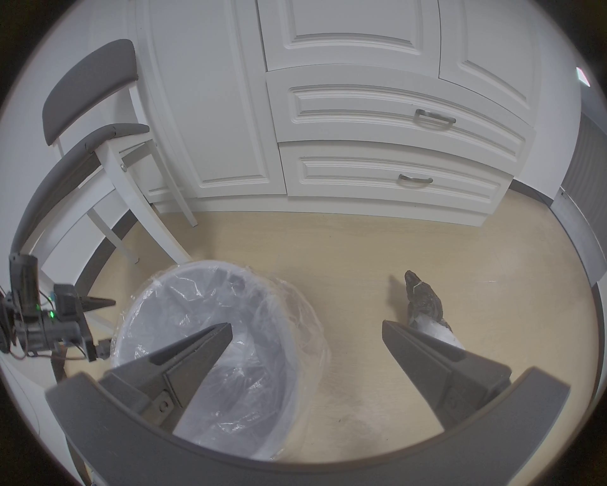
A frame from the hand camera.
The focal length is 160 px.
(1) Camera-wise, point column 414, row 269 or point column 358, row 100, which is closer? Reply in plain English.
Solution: Point column 358, row 100, it seems.
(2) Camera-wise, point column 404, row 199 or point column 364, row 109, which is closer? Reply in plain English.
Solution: Point column 364, row 109, it seems.
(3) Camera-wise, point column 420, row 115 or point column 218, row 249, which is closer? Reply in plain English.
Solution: Point column 420, row 115, it seems.
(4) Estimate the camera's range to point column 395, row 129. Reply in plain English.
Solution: Somewhere near 313 mm.
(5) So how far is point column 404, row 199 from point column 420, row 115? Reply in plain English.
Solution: Roughly 259 mm in a straight line.
